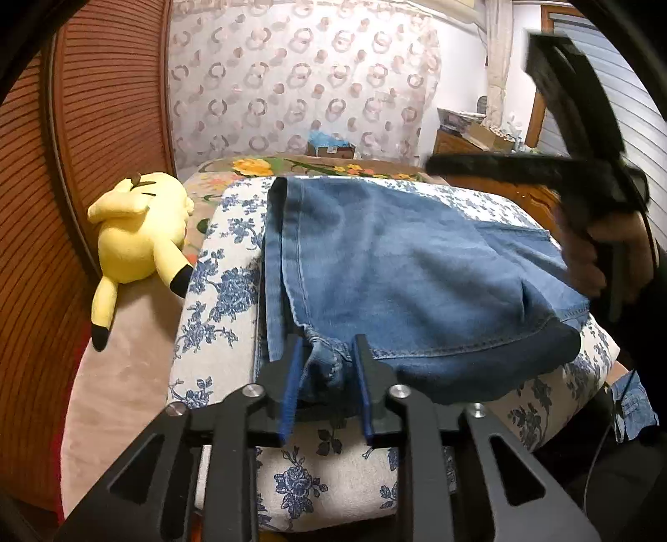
Of the two, the spot at pixel (302,272) and the spot at pixel (363,226), the one nearest the camera is the spot at pixel (302,272).
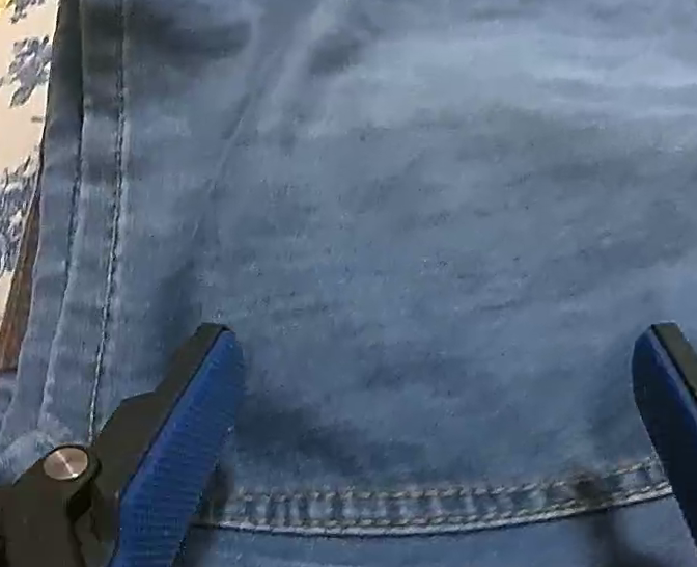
Of the two, the spot at pixel (666,446) and the spot at pixel (598,60), the one nearest the camera is the spot at pixel (666,446).
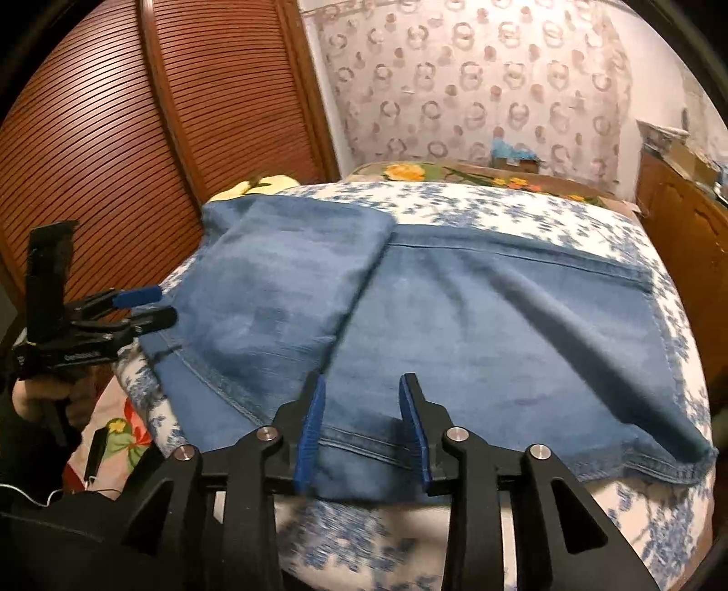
Of the two, the spot at pixel (442,466) and the spot at pixel (150,277), the one nearest the camera is the spot at pixel (442,466).
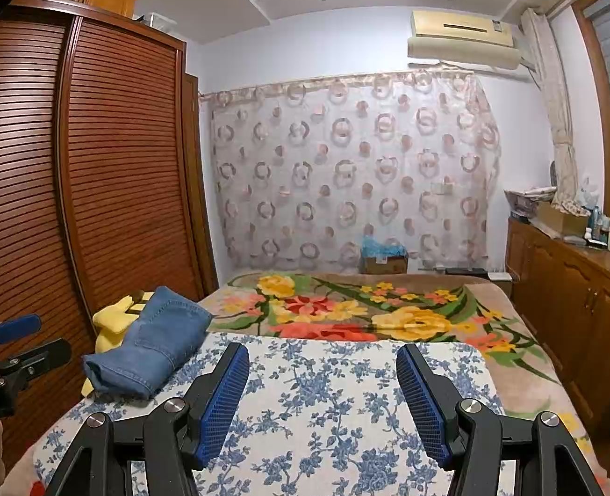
Of the two, the spot at pixel (381,192) and the spot at pixel (466,431), the one nearest the camera is the spot at pixel (466,431).
